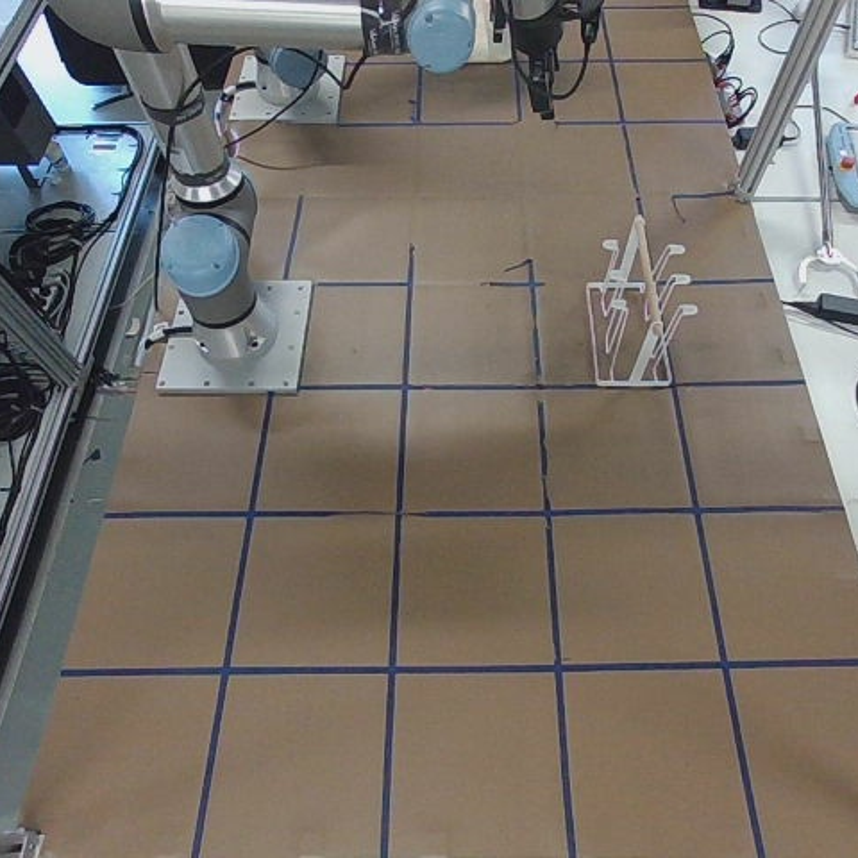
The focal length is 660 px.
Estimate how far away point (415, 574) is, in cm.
101.5
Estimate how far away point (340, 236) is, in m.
1.355
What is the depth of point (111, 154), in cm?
246.9
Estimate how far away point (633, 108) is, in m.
1.564
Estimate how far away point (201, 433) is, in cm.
114.1
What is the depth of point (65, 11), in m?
0.707
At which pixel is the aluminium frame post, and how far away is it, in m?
(812, 42), 1.104 m
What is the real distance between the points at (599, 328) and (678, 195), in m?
0.408
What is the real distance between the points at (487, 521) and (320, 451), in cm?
30.8
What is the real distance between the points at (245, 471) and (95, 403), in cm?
129.4
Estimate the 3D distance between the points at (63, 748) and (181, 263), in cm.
70.7
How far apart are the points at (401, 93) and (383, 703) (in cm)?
136.9
